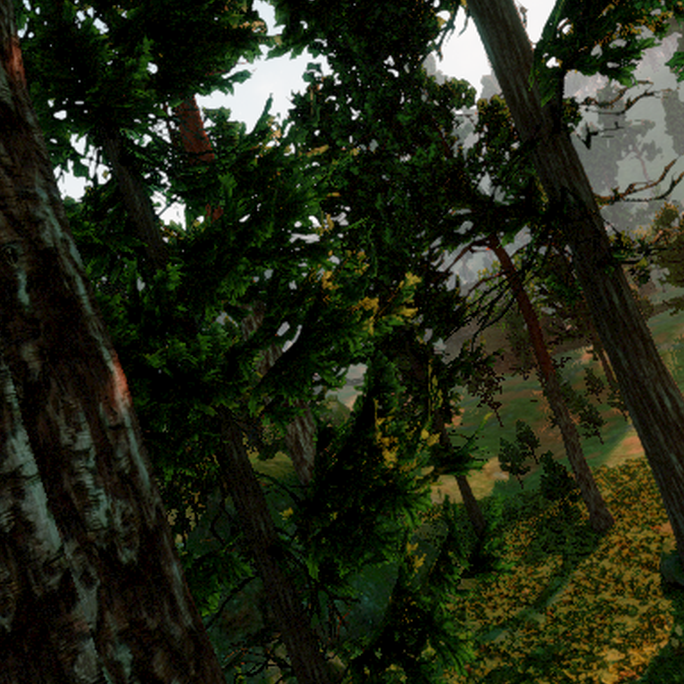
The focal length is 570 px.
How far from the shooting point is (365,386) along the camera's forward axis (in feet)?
26.7

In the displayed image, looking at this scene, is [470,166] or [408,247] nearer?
[470,166]

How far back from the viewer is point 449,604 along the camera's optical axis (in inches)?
892

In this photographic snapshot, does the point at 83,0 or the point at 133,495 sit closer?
the point at 133,495

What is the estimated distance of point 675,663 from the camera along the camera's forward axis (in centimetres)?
1348

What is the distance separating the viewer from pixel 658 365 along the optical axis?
16247 millimetres

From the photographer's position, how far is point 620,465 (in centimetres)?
3496

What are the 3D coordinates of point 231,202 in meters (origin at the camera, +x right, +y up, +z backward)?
(-0.96, 1.27, -5.11)

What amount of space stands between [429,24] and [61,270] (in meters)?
23.1

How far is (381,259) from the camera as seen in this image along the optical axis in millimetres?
22593

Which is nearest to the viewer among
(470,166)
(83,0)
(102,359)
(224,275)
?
(102,359)

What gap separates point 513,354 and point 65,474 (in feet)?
230

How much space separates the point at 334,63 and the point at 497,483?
3189 cm

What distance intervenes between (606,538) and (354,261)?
932 inches

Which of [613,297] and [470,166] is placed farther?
[470,166]

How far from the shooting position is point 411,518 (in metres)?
5.47

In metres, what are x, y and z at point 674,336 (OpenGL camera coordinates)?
(36.25, 0.70, -58.75)

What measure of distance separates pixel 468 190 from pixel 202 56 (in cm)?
1746

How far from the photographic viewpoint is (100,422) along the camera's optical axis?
2228 millimetres

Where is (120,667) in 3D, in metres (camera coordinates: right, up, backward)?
(-0.72, -1.06, -2.15)

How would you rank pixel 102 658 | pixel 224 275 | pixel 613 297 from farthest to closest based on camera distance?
pixel 613 297 > pixel 224 275 > pixel 102 658

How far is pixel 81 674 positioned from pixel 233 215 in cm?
387

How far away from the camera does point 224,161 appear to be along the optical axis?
6.72m
